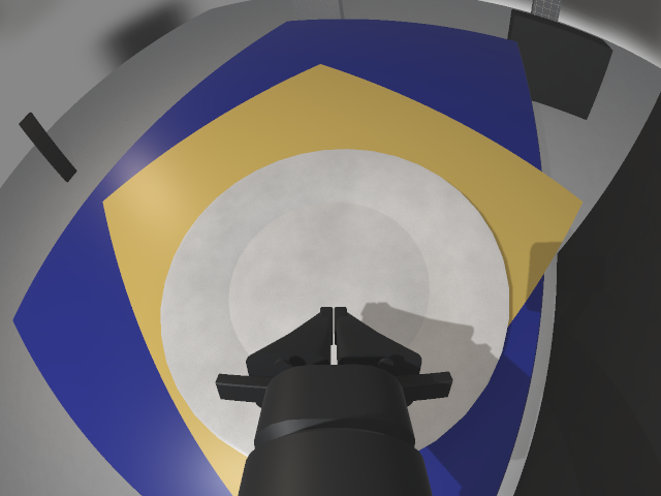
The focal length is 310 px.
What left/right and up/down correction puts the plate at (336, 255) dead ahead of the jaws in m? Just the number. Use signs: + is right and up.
[0.002, 0.005]
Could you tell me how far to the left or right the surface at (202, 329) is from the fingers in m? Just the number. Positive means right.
-0.089
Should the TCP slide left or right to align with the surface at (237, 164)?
left
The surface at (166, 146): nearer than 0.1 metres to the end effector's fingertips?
No.
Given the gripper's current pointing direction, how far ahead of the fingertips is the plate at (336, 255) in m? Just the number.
0.069
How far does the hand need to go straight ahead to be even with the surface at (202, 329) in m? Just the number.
0.029
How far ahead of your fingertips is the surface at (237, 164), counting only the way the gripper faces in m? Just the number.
0.172
